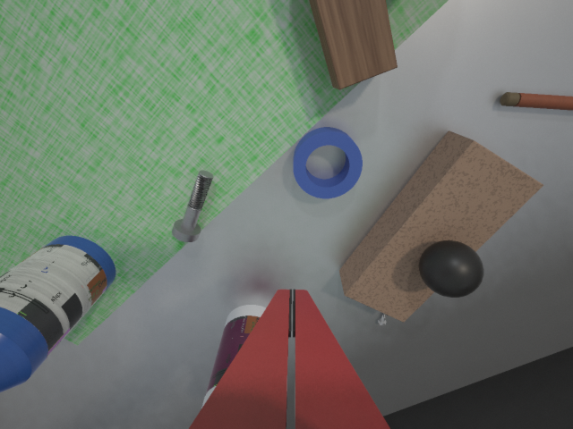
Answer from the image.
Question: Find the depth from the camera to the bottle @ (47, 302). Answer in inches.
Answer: about 8 inches

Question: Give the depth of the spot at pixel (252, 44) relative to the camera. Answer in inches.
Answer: about 8 inches

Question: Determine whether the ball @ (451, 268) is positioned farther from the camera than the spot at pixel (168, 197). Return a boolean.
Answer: false

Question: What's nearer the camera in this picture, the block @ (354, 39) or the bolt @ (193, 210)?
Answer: the block

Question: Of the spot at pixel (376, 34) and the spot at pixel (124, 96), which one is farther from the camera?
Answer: the spot at pixel (124, 96)

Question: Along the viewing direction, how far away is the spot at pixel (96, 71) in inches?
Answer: about 8 inches

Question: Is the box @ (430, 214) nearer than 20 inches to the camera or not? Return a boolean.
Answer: true

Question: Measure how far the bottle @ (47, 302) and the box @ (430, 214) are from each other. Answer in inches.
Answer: about 11 inches

